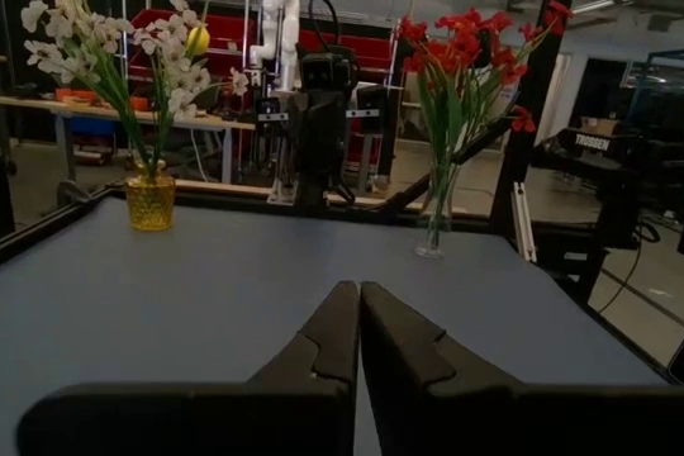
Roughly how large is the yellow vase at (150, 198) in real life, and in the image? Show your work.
Real size ≈ 7.8 cm
Edges: (150, 177), (150, 229)
Size in the image = 229 − 177 = 52 px
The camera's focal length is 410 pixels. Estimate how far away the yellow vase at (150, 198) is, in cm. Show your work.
Depth = focal length × real size ÷ size in the image = 410 × 7.8 ÷ 52 = 61.5 cm
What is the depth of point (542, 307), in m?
0.520
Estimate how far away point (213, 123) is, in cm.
269.7
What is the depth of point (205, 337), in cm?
39.0
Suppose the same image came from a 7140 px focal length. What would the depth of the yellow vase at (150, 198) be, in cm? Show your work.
Depth = focal length × real size ÷ size in the image = 7140 × 7.8 ÷ 52 = 1071.0 cm
